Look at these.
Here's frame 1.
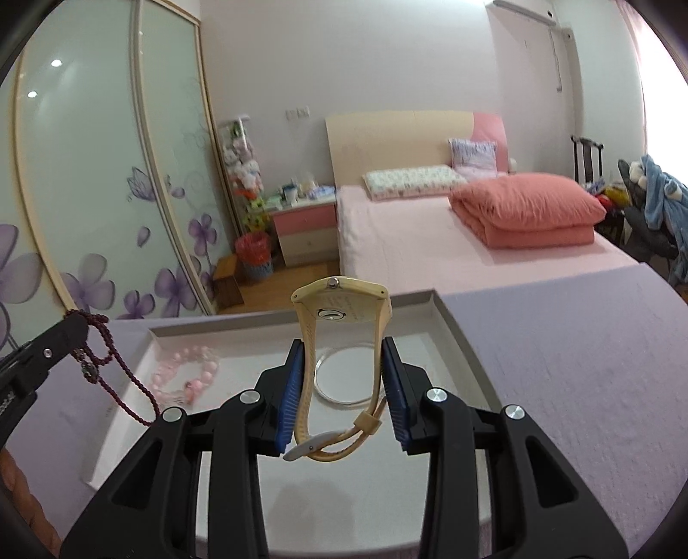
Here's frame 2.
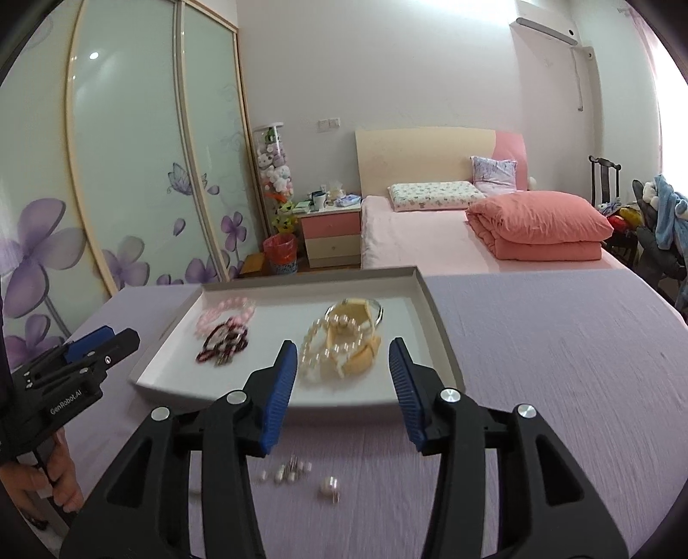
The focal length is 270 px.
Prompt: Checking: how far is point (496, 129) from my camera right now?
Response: 68.0 inches

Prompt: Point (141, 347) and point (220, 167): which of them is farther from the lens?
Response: Point (220, 167)

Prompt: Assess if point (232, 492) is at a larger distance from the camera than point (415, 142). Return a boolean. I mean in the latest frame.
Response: False

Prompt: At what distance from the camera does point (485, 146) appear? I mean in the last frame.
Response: 69.4 inches

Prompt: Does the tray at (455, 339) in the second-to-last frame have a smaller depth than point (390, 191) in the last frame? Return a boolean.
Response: True

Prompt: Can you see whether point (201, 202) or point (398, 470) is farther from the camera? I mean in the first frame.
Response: Point (201, 202)

